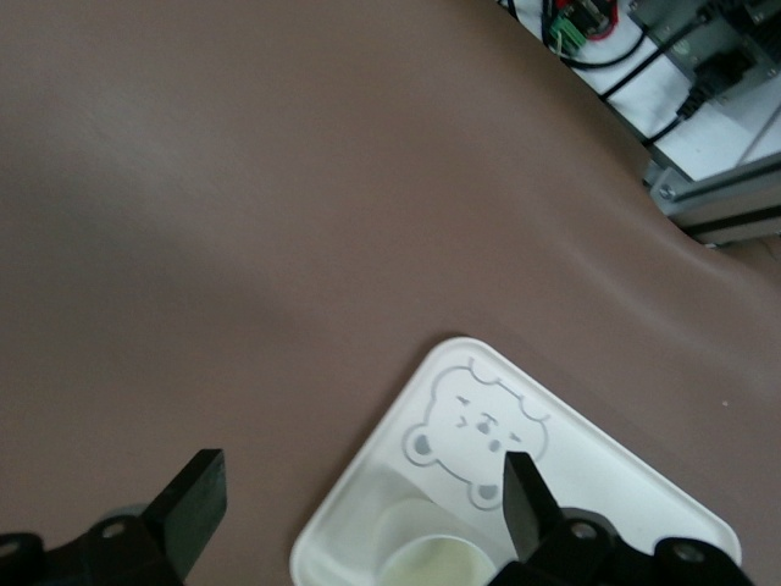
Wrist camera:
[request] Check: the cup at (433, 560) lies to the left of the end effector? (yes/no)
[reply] no
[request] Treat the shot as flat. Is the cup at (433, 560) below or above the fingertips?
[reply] below
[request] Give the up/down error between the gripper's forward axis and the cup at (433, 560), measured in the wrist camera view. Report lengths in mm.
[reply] 138 millimetres down
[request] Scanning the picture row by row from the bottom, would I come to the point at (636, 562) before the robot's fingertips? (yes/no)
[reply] yes
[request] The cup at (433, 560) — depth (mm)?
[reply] 332 millimetres
